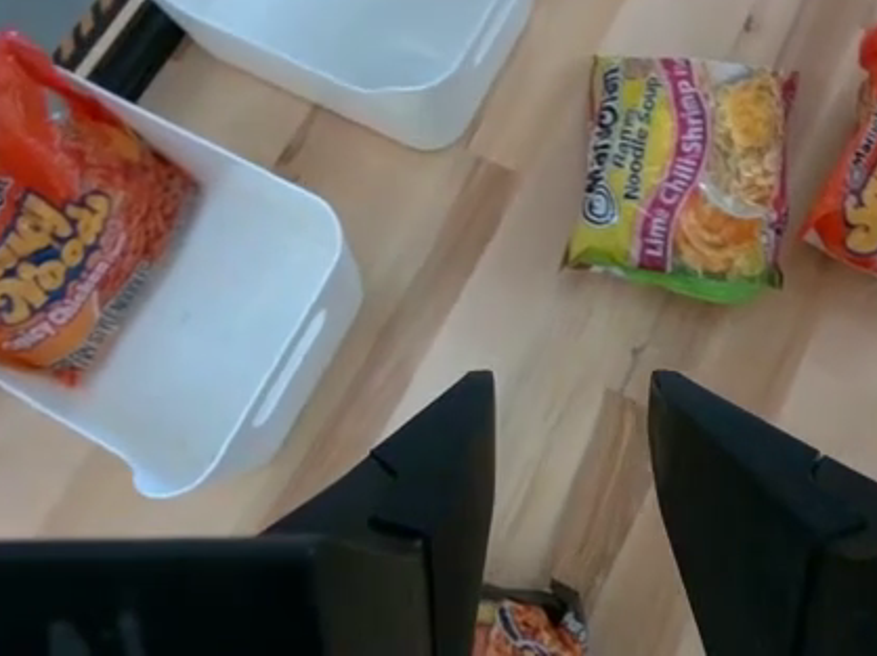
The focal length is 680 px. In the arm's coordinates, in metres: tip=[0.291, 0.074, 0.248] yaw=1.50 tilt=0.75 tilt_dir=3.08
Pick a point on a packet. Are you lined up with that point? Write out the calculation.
Packet: at (9, 260)
Spot straight below the gripper: (538, 520)
Error right in the picture ≈ -0.233 m
Error up in the picture ≈ 0.103 m
Picture right, in the arm's axes = (cos(yaw), sin(yaw)) = (cos(1.50), sin(1.50)) = (0.071, 0.997)
Picture up, in the arm's axes = (-sin(yaw), cos(yaw)) = (-0.997, 0.071)
Move = error right × picture right + error up × picture up = -0.233 × (0.071, 0.997) + 0.103 × (-0.997, 0.071) = (-0.119, -0.225) m
New position = tip + move = (0.291, 0.074) + (-0.119, -0.225) = (0.172, -0.151) m
Length of the move = √((-0.119)² + (-0.225)²) = 0.255 m
Lined up (within 0.02 m)? 0.255 ≥ 0.02, so no
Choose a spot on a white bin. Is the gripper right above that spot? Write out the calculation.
White bin: at (191, 397)
Spot straight below the gripper: (538, 520)
Error right in the picture ≈ -0.178 m
Error up in the picture ≈ 0.061 m
Picture right, in the arm's axes = (cos(yaw), sin(yaw)) = (cos(1.50), sin(1.50)) = (0.071, 0.997)
Picture up, in the arm's axes = (-sin(yaw), cos(yaw)) = (-0.997, 0.071)
Move = error right × picture right + error up × picture up = -0.178 × (0.071, 0.997) + 0.061 × (-0.997, 0.071) = (-0.073, -0.173) m
New position = tip + move = (0.291, 0.074) + (-0.073, -0.173) = (0.218, -0.099) m
Length of the move = √((-0.073)² + (-0.173)²) = 0.188 m
Lined up (within 0.02 m)? 0.188 ≥ 0.02, so no
